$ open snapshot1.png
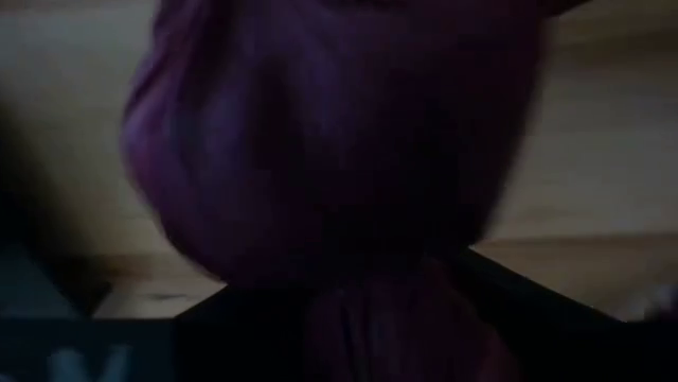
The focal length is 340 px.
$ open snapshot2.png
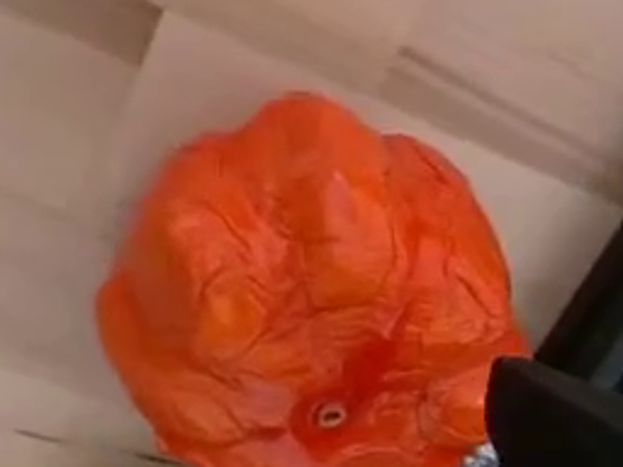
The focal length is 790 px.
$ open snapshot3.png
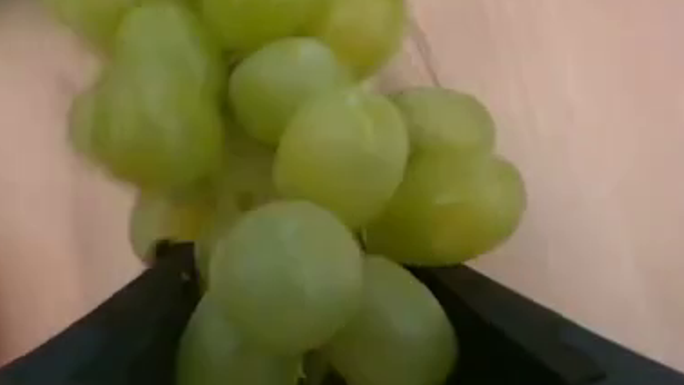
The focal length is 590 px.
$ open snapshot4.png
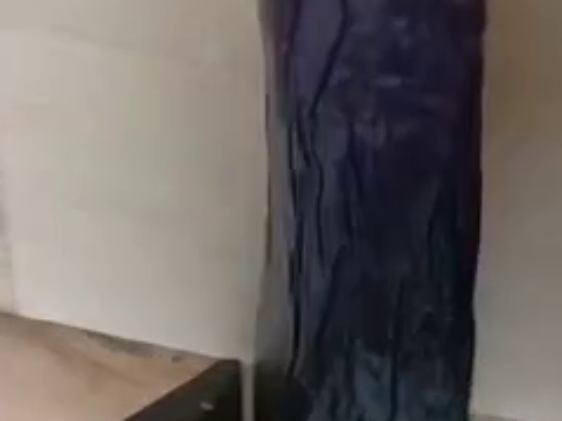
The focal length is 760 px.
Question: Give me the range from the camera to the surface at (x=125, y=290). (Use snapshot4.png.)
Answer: Around 11.8 cm.

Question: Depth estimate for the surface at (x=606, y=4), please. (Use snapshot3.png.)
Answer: Around 15.0 cm.

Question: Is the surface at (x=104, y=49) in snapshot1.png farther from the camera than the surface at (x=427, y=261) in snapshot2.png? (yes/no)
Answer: No.

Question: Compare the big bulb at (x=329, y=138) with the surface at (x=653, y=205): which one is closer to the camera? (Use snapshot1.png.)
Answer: The big bulb at (x=329, y=138).

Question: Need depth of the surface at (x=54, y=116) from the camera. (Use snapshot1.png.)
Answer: Around 10.8 cm.

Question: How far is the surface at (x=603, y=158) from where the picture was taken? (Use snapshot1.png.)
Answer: Around 11.3 cm.

